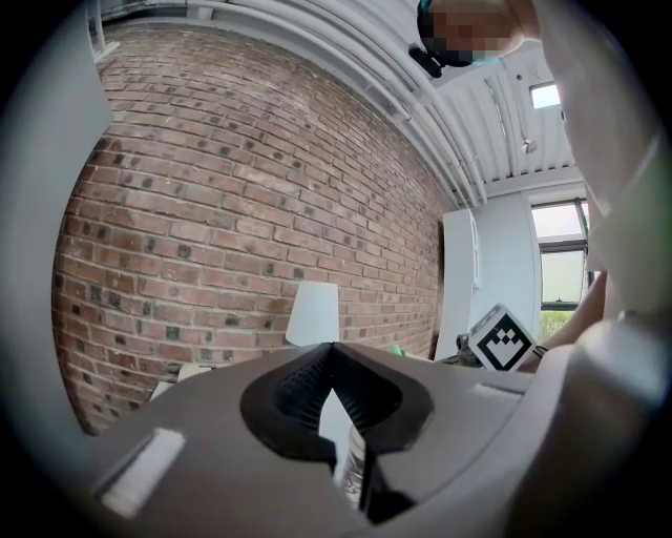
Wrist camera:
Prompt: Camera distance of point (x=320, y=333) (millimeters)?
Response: about 392 mm

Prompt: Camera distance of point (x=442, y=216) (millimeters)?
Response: about 1522 mm

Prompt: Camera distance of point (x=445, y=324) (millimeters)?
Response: about 1161 mm

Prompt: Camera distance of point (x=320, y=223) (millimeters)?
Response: about 611 mm

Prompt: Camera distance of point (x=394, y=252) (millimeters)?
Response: about 900 mm

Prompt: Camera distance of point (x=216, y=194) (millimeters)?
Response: about 394 mm

